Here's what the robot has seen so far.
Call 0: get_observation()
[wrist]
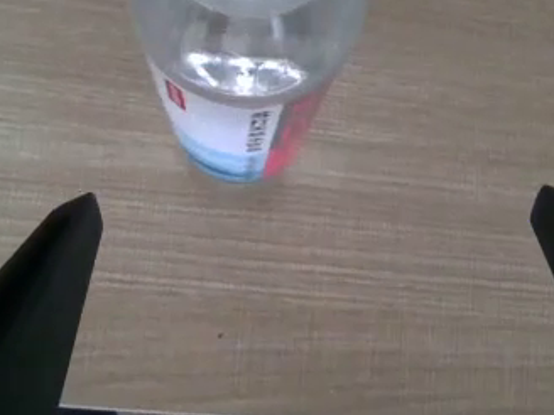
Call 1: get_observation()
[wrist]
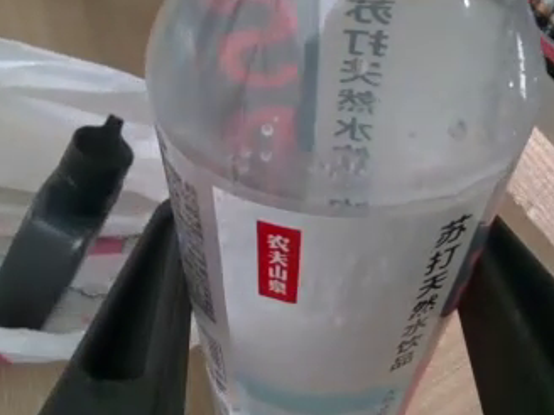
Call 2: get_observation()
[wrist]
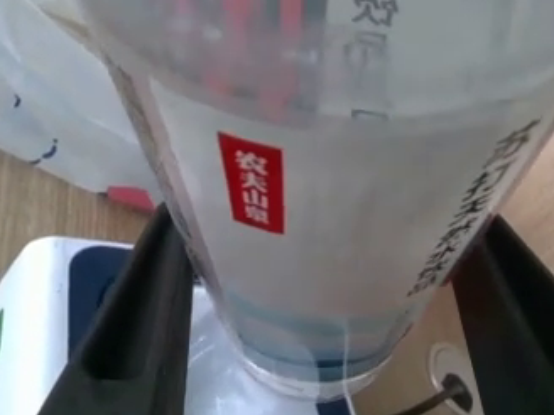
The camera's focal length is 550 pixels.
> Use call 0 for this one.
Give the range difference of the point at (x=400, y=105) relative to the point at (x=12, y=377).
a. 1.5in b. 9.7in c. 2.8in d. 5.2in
b
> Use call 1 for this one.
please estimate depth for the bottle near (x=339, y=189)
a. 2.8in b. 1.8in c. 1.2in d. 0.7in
a
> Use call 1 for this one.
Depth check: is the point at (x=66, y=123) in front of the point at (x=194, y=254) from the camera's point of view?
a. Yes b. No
b
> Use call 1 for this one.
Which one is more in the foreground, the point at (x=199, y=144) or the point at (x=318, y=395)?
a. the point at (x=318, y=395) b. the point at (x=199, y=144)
b
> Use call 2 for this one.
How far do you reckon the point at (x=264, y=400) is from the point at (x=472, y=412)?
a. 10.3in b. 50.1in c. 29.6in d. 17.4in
a
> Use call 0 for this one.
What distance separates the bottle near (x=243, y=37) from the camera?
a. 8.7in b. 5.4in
b
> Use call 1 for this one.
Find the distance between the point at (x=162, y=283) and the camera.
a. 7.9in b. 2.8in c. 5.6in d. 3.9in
d
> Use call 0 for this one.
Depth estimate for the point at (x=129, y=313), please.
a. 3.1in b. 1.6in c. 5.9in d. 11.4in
d
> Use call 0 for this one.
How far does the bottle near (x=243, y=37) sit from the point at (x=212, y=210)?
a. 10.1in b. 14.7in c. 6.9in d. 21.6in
c
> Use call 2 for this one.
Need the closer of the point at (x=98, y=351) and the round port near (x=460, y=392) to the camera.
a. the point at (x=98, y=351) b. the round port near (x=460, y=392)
a
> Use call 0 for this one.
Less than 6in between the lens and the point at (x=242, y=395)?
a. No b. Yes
a
